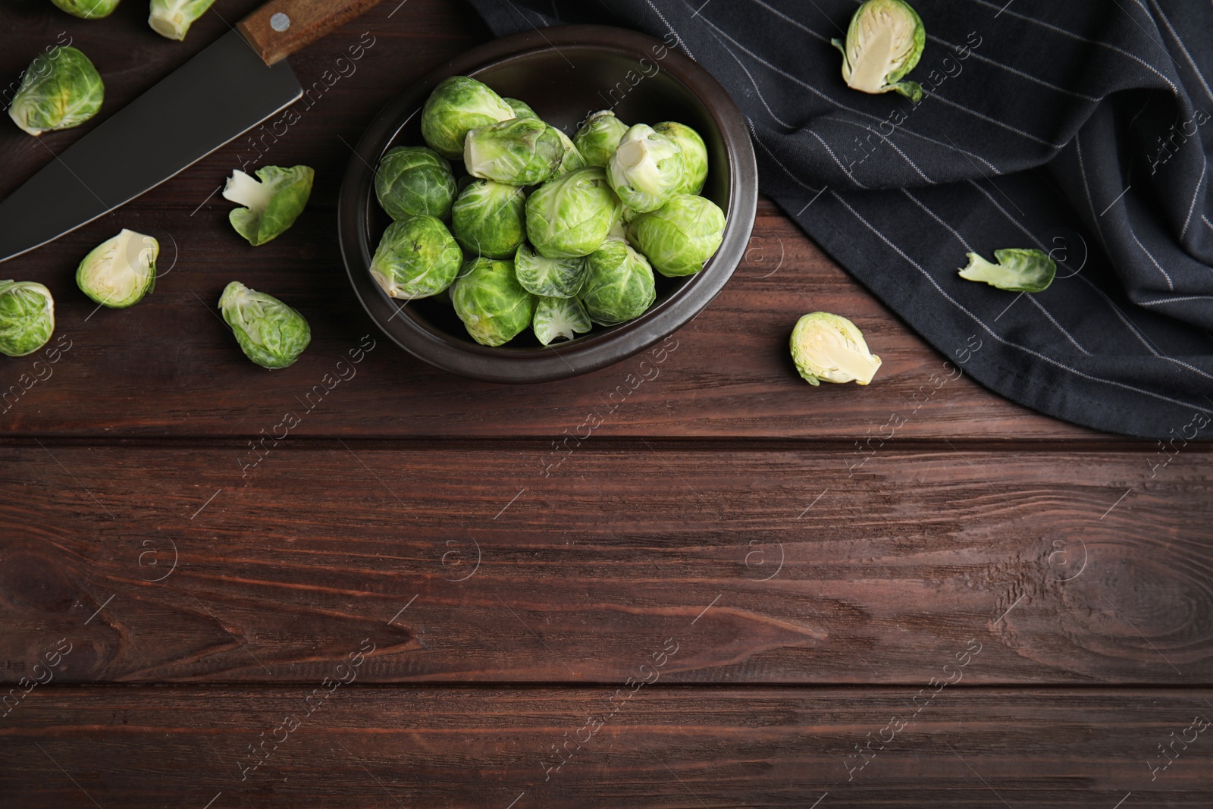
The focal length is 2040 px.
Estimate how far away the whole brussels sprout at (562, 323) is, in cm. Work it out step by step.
Edges: (532, 321), (591, 321)
Physical span ~ 2.4 cm
Apparent span = 591 - 532 = 59 px
Depth = focal length * physical span / apparent span = 2040 * 2.4 / 59 = 83.0 cm
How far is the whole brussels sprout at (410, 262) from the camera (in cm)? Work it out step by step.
Edges: (371, 260), (463, 260)
Physical span ~ 3.6 cm
Apparent span = 463 - 371 = 92 px
Depth = focal length * physical span / apparent span = 2040 * 3.6 / 92 = 79.8 cm
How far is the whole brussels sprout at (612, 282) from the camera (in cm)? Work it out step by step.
Edges: (616, 238), (616, 323)
Physical span ~ 3.4 cm
Apparent span = 323 - 238 = 85 px
Depth = focal length * physical span / apparent span = 2040 * 3.4 / 85 = 81.6 cm
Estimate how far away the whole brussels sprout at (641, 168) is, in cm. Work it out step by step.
Edges: (673, 142), (625, 207)
Physical span ~ 3.2 cm
Apparent span = sqrt((673 - 625)**2 + (207 - 142)**2) = 81 px
Depth = focal length * physical span / apparent span = 2040 * 3.2 / 81 = 80.6 cm
